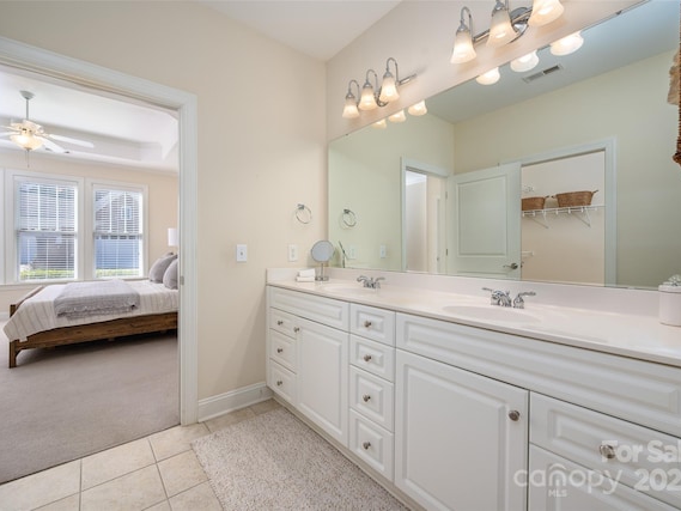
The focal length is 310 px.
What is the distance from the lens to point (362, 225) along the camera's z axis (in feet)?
7.85

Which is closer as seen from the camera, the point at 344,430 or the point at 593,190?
the point at 593,190

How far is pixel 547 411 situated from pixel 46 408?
2969 mm

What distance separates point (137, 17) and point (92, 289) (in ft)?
10.4

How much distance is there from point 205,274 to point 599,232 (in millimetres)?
2093

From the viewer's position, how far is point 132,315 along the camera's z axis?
3.46 metres

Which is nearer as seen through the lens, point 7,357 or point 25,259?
point 7,357

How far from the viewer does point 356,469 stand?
5.02 ft

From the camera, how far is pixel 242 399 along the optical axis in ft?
7.01

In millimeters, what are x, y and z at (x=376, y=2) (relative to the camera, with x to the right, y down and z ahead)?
(231, -1618, 1960)

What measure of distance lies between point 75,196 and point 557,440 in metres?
6.65

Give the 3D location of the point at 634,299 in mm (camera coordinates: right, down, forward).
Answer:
(1105, 166, 1141)

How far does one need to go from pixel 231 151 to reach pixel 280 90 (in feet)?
2.19

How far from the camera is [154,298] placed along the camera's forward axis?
3.62 metres

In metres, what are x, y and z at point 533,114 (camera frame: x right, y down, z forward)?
(0.92, -0.67, 1.45)

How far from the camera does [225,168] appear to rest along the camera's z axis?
2062 mm

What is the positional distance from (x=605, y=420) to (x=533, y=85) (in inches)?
55.5

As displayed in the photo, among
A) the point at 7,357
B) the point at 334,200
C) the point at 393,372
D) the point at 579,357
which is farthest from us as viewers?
the point at 7,357

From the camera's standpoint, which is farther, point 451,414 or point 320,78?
point 320,78

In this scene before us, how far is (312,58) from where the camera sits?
8.23ft

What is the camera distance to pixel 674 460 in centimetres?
67

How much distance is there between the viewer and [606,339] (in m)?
0.80

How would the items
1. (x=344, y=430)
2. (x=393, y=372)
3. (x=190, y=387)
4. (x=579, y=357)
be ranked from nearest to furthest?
(x=579, y=357)
(x=393, y=372)
(x=344, y=430)
(x=190, y=387)
